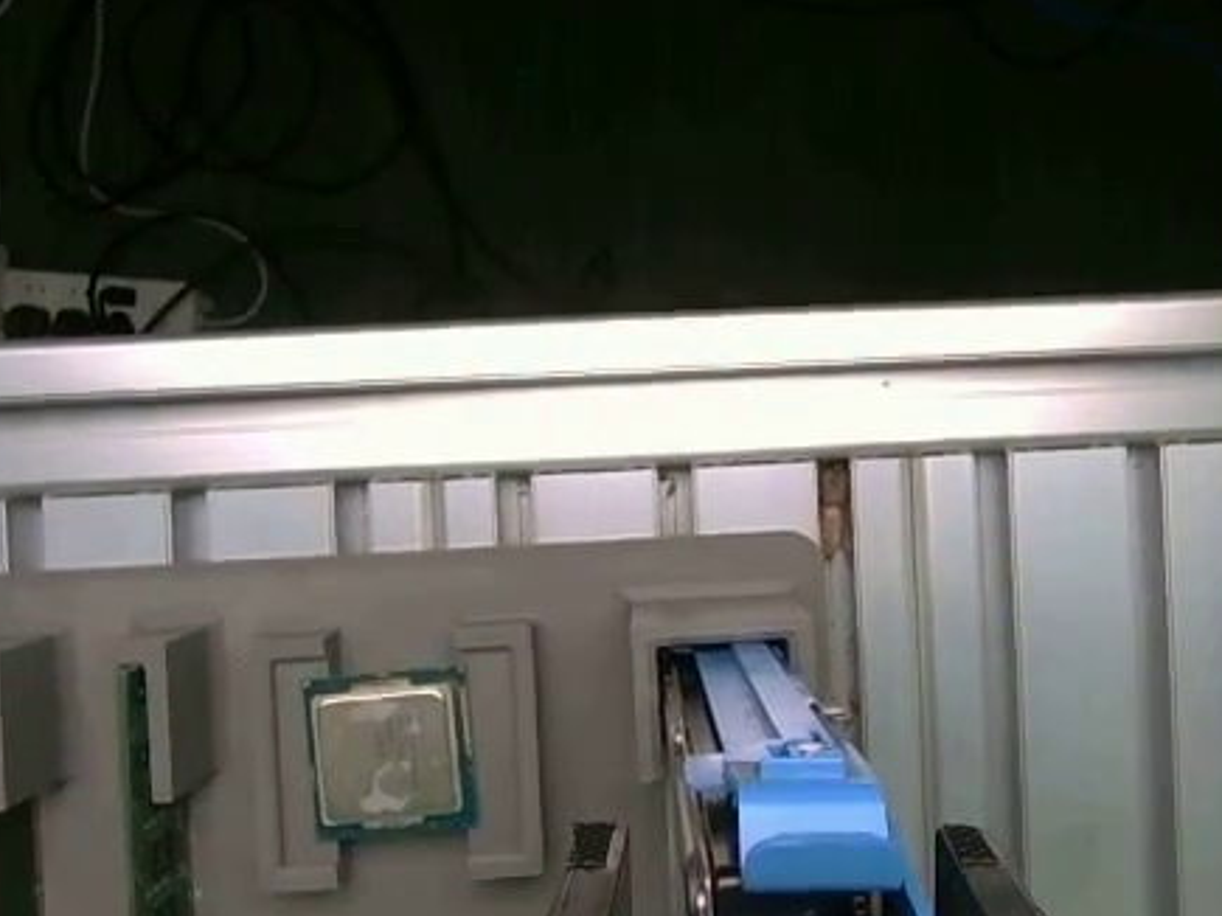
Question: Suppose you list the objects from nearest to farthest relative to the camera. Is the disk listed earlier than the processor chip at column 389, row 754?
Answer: yes

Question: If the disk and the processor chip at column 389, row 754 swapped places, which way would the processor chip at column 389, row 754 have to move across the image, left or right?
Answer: right

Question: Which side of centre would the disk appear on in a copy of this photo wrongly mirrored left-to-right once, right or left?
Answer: left

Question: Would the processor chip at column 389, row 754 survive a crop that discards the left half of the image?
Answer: no

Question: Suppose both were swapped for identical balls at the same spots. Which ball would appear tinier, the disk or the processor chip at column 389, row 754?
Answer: the processor chip

